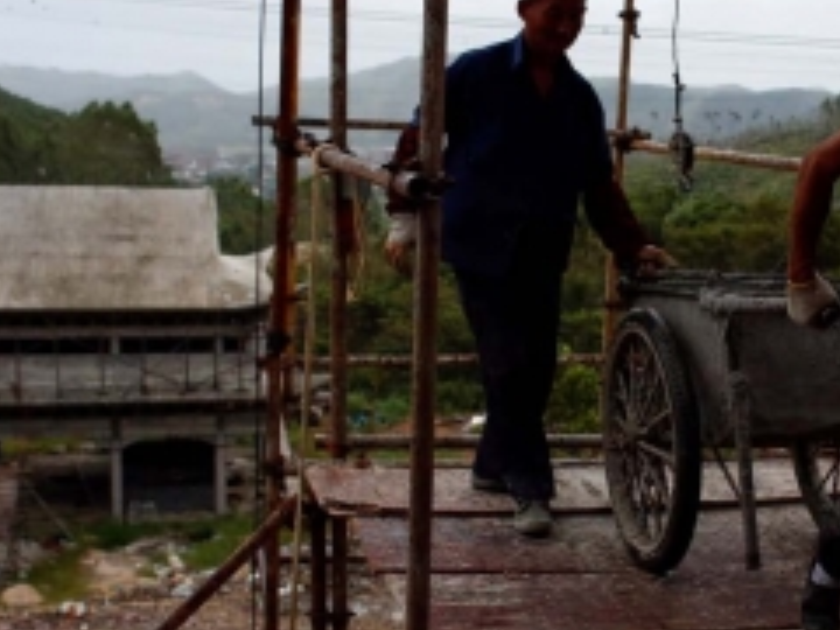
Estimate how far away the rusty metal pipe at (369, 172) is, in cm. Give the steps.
Edges: (297, 144), (426, 192)
Actual span: about 31.0 cm
Apparent span = sqrt((426 - 297)^2 + (192 - 144)^2) = 138 px
Focal length: about 1370 px
Distance from the camera = focal length * actual span / apparent span = 1370 * 31.0 / 138 = 307.8 cm
